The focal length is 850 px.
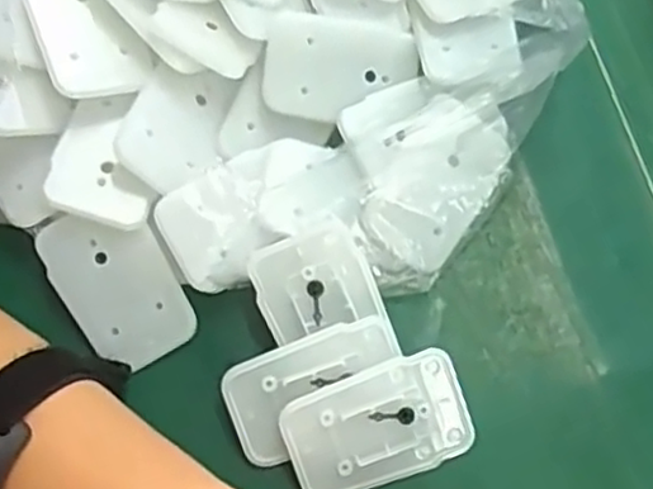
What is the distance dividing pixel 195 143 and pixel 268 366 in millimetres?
97

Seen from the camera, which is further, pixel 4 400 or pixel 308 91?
pixel 308 91

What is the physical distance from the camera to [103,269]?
1.129ft

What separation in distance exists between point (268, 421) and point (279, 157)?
0.356 feet

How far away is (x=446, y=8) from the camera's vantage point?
36.8 centimetres

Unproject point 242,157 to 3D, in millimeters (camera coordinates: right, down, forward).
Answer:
(-35, -36, 353)

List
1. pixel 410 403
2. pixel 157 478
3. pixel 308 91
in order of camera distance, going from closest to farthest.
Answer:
pixel 157 478, pixel 410 403, pixel 308 91

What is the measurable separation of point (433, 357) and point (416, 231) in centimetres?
5.4

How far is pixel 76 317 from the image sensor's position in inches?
13.63

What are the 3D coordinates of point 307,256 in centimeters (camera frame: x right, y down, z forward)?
(-0.8, 0.5, 33.8)

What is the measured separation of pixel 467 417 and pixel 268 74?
0.160 meters

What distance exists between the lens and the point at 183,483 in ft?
0.910

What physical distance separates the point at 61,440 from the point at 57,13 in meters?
0.173

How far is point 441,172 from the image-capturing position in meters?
0.351

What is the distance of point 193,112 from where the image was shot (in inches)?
13.89

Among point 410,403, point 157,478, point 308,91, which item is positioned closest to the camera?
point 157,478

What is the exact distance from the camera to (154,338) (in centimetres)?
34.4

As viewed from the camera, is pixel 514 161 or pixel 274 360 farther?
pixel 514 161

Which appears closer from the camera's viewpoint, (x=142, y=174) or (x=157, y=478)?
(x=157, y=478)

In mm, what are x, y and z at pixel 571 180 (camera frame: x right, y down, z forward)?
(103, -27, 365)

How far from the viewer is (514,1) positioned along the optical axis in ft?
1.188

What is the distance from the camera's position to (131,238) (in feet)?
1.124

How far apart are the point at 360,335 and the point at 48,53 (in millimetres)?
167
